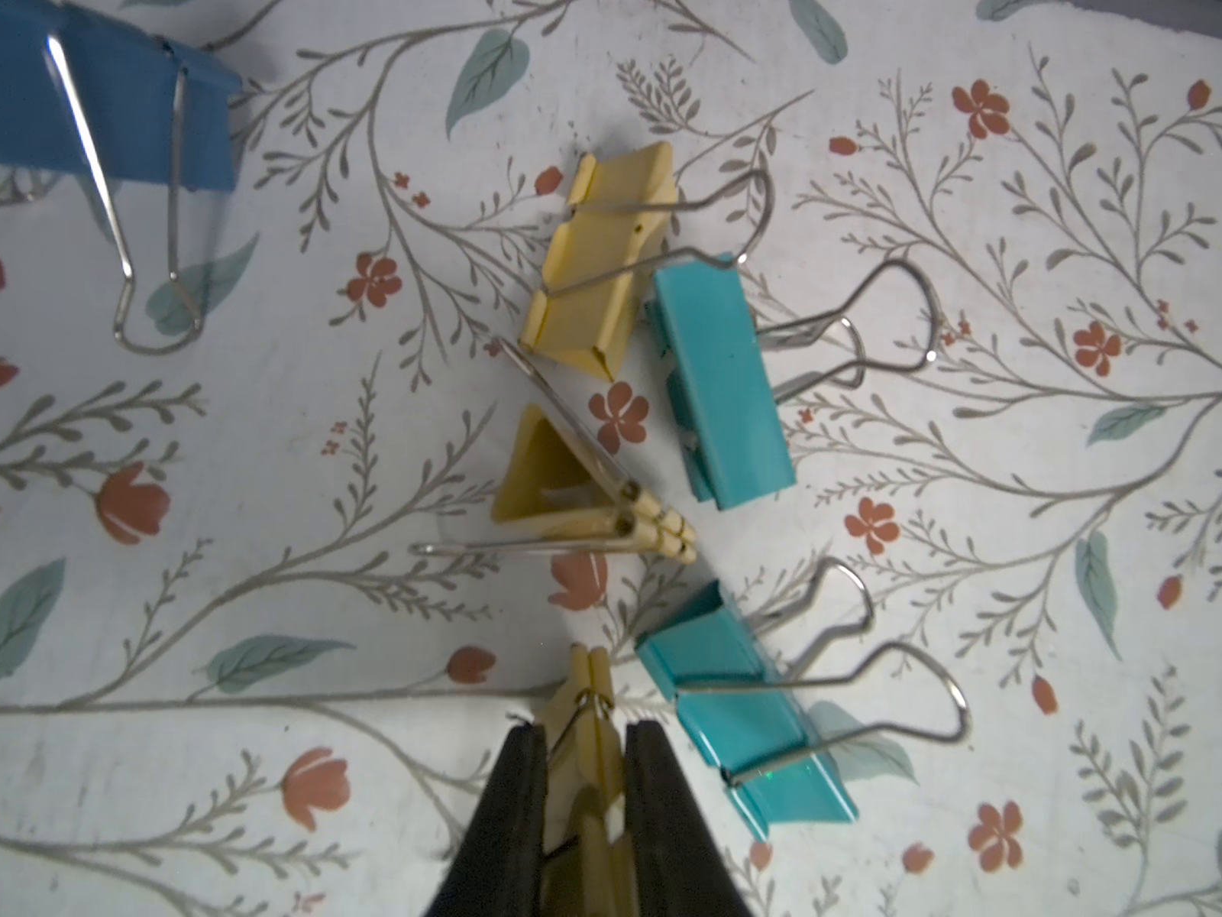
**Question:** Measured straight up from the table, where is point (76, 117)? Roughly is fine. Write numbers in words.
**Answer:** thirty-four millimetres

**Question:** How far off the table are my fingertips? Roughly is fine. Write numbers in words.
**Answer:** twenty-nine millimetres

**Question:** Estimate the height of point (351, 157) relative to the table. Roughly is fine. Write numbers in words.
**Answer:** zero millimetres

